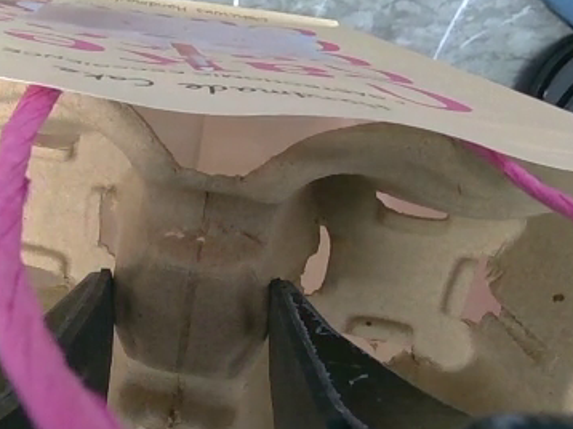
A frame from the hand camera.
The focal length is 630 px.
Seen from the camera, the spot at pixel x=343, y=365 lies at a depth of 9.3cm.
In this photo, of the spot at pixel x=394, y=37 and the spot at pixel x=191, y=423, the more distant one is the spot at pixel x=394, y=37.
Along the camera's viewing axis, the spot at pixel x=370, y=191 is 16.9cm out.
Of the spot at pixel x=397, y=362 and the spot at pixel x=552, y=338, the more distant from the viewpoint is the spot at pixel x=397, y=362.
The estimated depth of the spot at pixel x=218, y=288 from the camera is 13.6cm.
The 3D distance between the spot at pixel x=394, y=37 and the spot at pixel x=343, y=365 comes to 31.4cm.
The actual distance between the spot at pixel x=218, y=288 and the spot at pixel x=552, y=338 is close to 8.4cm.
